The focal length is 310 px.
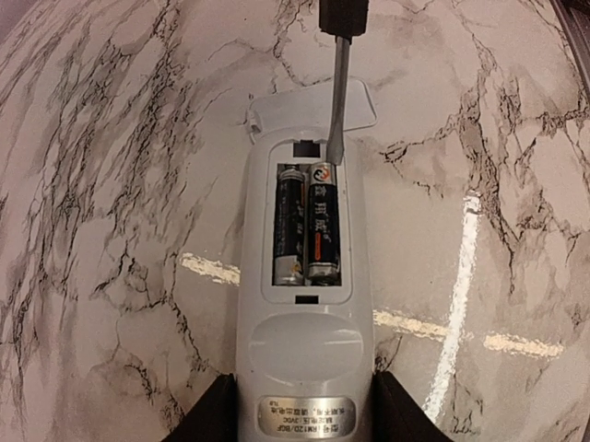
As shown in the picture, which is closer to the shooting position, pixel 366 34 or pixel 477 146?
pixel 477 146

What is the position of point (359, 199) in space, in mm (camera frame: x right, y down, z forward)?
(21, -10, 110)

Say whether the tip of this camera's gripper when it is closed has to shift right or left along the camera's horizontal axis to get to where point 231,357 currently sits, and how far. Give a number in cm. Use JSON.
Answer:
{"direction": "left", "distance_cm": 2.9}

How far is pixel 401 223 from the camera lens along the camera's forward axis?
12.3cm

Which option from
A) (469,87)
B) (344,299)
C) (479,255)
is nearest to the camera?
(344,299)

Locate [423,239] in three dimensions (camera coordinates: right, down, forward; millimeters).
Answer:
(50, 5, 120)

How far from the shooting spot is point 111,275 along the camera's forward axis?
131 mm

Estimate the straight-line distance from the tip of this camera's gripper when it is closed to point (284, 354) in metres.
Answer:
0.02

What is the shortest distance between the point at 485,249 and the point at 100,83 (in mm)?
255

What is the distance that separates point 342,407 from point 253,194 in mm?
77

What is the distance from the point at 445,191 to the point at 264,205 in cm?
7.8

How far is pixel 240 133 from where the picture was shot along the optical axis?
144 mm

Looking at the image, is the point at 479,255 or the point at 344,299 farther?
the point at 479,255

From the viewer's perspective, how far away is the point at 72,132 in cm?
16.5

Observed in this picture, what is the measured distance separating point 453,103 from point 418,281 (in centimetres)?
9.3

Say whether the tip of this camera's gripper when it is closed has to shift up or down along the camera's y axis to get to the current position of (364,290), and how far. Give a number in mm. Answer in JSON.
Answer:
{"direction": "up", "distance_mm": 33}

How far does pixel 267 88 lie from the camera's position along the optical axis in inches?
5.94

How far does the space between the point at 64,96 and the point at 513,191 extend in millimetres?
302

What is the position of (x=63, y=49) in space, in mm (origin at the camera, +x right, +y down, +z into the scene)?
(-230, -173, 206)

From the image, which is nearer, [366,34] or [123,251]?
[123,251]

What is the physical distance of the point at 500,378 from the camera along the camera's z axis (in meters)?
0.10

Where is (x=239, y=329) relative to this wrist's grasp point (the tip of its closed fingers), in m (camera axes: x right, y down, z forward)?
(-0.020, -0.021, 0.000)

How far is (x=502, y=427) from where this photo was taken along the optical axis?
0.303 feet

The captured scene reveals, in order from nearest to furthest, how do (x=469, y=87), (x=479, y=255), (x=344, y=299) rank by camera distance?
(x=344, y=299), (x=479, y=255), (x=469, y=87)

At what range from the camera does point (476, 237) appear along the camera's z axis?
0.12 m

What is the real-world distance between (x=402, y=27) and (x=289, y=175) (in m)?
0.13

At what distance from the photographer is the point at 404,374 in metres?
0.11
